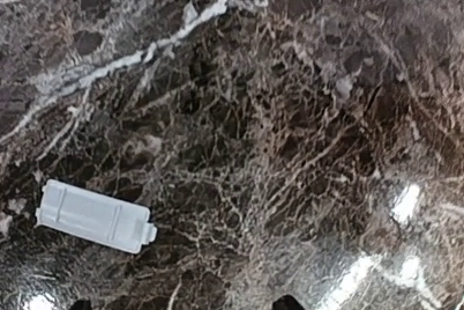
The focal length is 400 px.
From where the picture was taken, the small white battery cover at pixel (96, 216) is about 0.190 m away.
The small white battery cover at pixel (96, 216) is roughly 0.025 m across.
